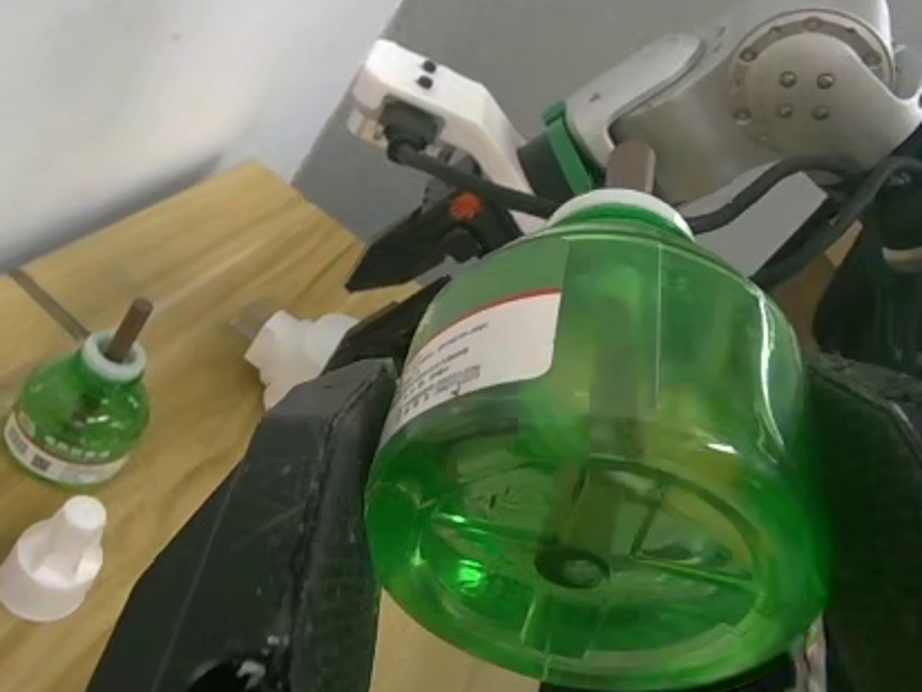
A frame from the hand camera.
(1) Swinging the camera left or right would put the white cap at (50, 572) closer to the centre of view. Which is it?
Solution: Left.
(2) If the wrist camera rolled 180 degrees about its lens axis, on which side of the white cap at (50, 572) would the green bottle at (594, 512) appear, left or right?
Solution: Left.
(3) If both were the same real size, which would look bigger in the photo: the white cap at (50, 572) or the green bottle at (594, 512)?
Solution: The green bottle.
